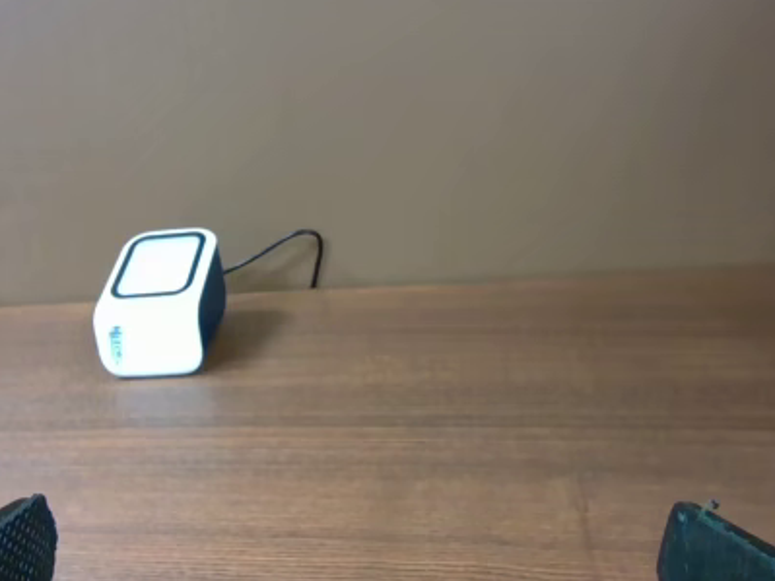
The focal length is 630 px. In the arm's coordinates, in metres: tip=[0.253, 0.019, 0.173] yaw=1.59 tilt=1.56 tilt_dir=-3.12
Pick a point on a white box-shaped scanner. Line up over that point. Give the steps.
White box-shaped scanner: at (162, 298)
Spot straight below the gripper: below the picture
Offset right in the picture ≈ -0.173 m
Offset up in the picture ≈ 0.384 m
Picture right, in the arm's axes = (cos(yaw), sin(yaw)) = (cos(1.59), sin(1.59)) = (-0.019, 1.000)
Picture up, in the arm's axes = (-sin(yaw), cos(yaw)) = (-1.000, -0.019)
Move = offset right × picture right + offset up × picture up = -0.173 × (-0.019, 1.000) + 0.384 × (-1.000, -0.019) = (-0.381, -0.180) m
Target = tip + move = (0.253, 0.019) + (-0.381, -0.180) = (-0.128, -0.161) m
Distance to move = √((-0.381)² + (-0.180)²) = 0.421 m
Lined up before moving (within 0.02 m)? 0.421 ≥ 0.02, so no
